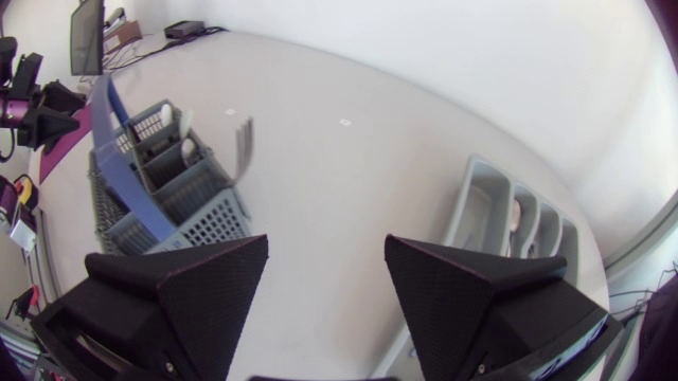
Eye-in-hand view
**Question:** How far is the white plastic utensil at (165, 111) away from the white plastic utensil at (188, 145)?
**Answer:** They're about 8.8 cm apart.

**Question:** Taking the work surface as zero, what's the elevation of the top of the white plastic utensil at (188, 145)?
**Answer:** Its top is 12.4 cm up.

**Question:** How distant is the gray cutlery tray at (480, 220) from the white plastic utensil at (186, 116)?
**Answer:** Close to 43.4 cm.

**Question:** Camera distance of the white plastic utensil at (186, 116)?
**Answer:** Maybe 23.3 cm.

